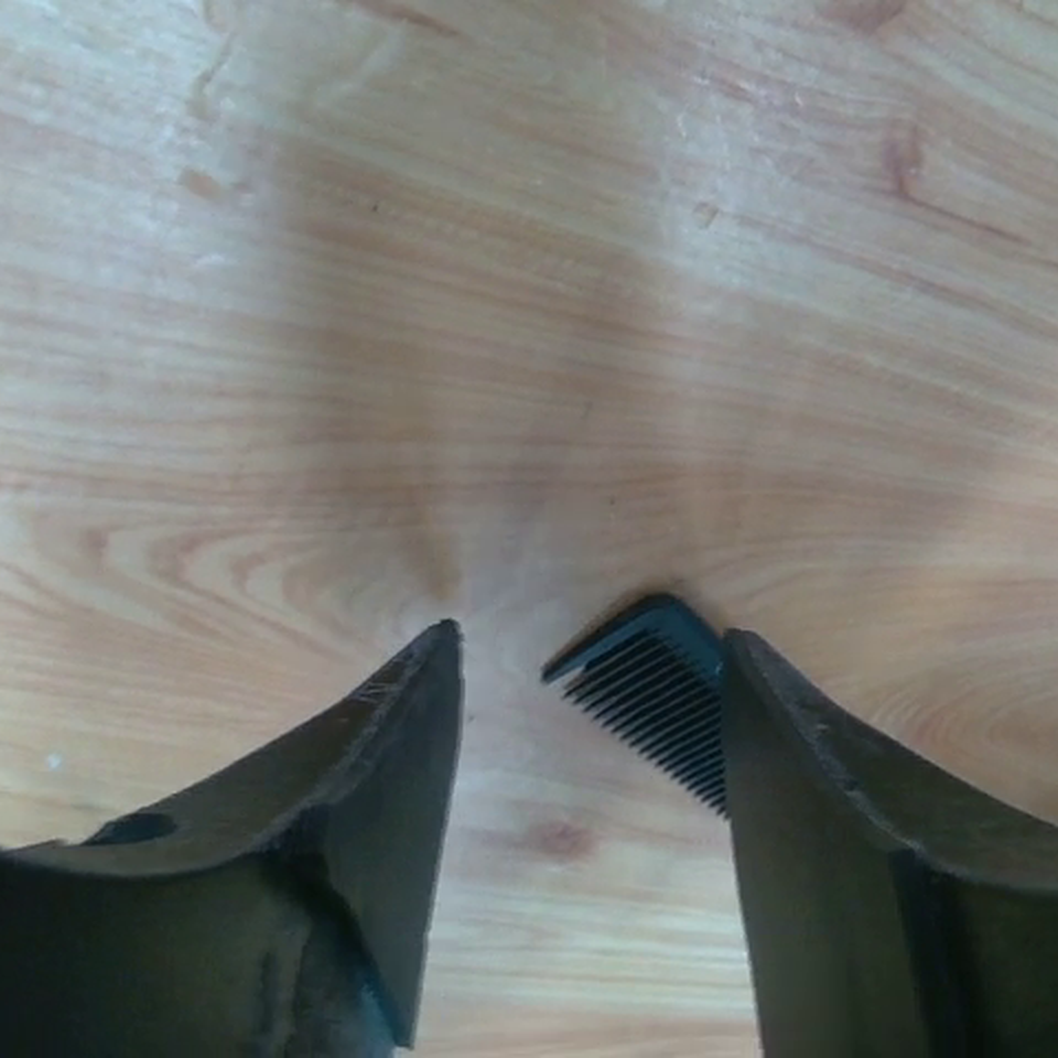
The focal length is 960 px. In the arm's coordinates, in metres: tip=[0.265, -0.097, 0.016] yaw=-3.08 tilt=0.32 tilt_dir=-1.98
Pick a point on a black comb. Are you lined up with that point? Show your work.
Black comb: at (638, 666)
Spot straight below the gripper: (580, 604)
Gap right in the image ≈ 0.010 m
Gap up in the image ≈ -0.015 m
Image right, in the arm's axes = (cos(yaw), sin(yaw)) = (cos(-3.08), sin(-3.08)) = (-0.998, -0.062)
Image up, in the arm's axes = (-sin(yaw), cos(yaw)) = (0.062, -0.998)
Move = gap right × image right + gap up × image up = 0.010 × (-0.998, -0.062) + (-0.015) × (0.062, -0.998) = (-0.011, 0.014) m
Goal = tip + move = (0.265, -0.097) + (-0.011, 0.014) = (0.254, -0.083) m
Distance to move = √((-0.011)² + 0.014²) = 0.018 m
Lined up (within 0.02 m)? 0.018 < 0.02, so yes
